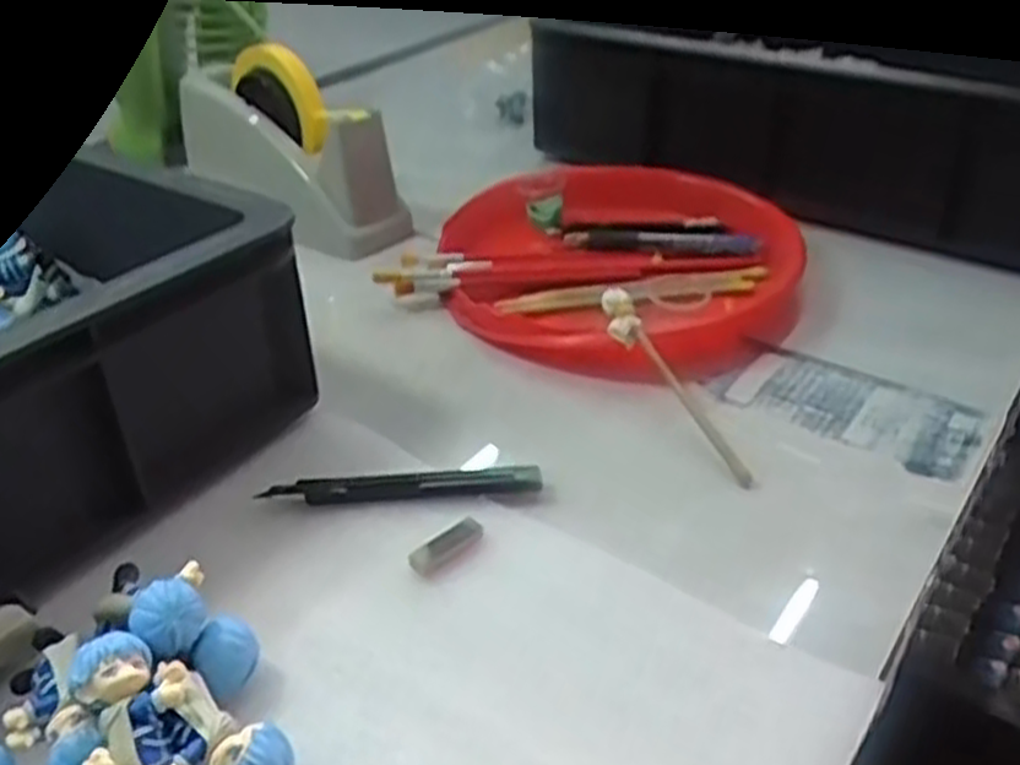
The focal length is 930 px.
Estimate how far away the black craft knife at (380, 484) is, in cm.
46.2
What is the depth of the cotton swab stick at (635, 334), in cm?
50.5
